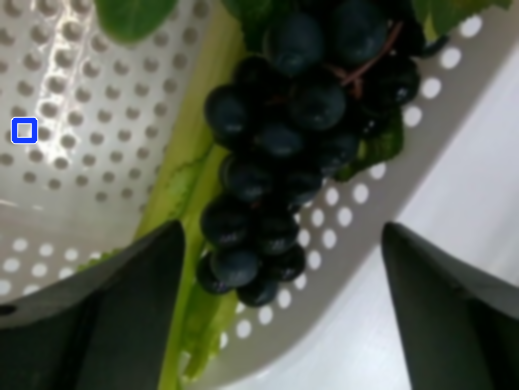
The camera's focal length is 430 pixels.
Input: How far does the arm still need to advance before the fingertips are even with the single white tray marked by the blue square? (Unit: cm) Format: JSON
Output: {"estimate_cm": 5.4}
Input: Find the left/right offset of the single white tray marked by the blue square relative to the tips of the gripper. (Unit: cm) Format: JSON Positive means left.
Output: {"left_cm": 11.5}
